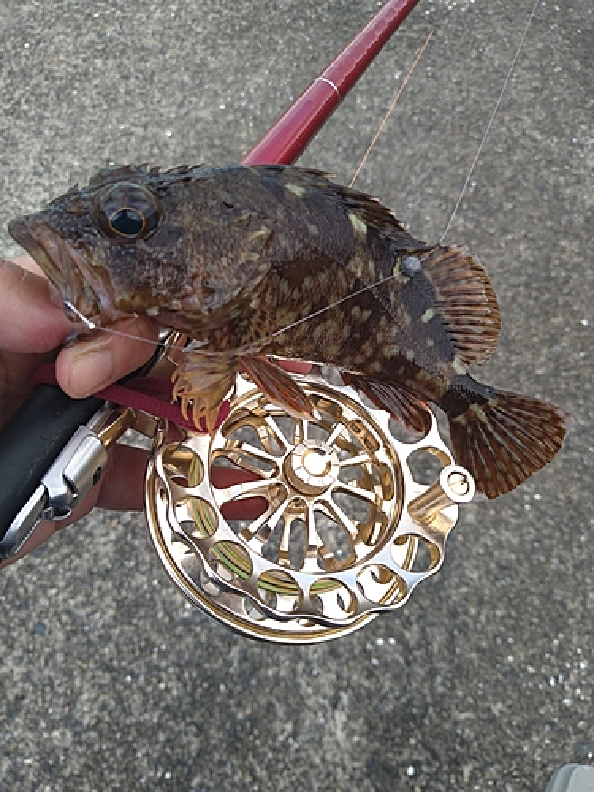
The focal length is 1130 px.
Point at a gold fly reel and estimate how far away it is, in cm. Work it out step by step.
Location: (301, 512)
Opposite edges: (149, 521), (472, 496)
Span in pixels = sqrt((472 - 149)^2 + (521 - 496)^2) = 324 px
Actual span ≈ 9.2 cm
Distance from the camera = focal length * actual span / span in pixels = 1130 * 9.2 / 324 = 32.1 cm
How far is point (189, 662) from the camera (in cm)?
40.3
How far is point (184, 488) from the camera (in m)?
0.309
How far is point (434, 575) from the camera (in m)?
0.419
